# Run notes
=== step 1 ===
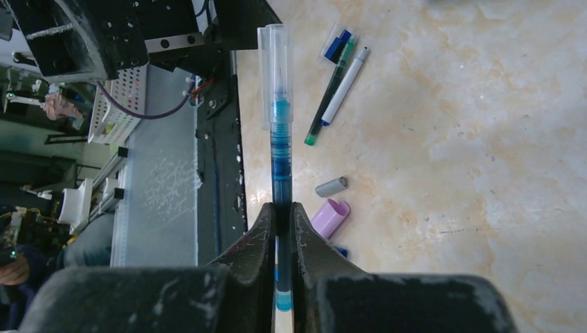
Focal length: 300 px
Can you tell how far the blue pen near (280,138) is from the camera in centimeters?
13.4cm
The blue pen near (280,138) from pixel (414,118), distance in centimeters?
15.5cm
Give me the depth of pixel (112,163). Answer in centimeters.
85.1cm
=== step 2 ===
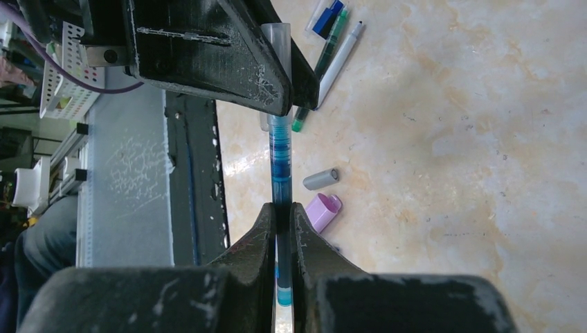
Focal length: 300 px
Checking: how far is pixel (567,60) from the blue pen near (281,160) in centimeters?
17.2cm
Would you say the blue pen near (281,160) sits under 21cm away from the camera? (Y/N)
Y
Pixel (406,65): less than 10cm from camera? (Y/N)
N
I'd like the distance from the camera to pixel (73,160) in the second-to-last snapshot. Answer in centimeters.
382.1cm
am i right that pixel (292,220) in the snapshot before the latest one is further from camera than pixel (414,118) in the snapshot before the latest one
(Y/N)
N
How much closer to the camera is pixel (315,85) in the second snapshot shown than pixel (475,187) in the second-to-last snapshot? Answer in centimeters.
7.9cm
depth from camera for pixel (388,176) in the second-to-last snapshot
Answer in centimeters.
25.2cm
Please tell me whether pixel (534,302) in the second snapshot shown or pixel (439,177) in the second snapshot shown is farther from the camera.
Pixel (439,177) in the second snapshot shown
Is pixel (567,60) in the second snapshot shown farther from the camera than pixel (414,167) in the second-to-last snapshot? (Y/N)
N
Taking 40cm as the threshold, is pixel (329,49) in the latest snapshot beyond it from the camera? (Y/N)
N
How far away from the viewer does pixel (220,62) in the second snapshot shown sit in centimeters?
12.6cm
